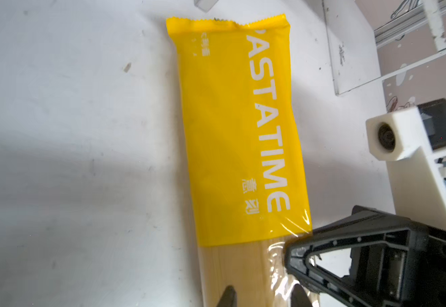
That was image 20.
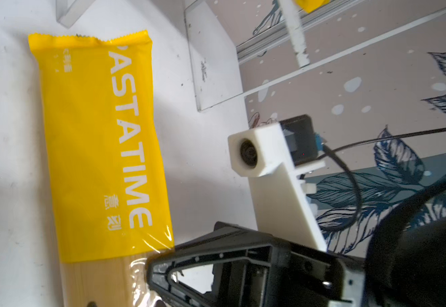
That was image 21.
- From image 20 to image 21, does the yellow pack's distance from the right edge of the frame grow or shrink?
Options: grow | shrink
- grow
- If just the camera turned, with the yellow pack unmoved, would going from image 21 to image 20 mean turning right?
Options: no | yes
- no
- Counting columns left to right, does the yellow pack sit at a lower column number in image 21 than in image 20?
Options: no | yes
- yes
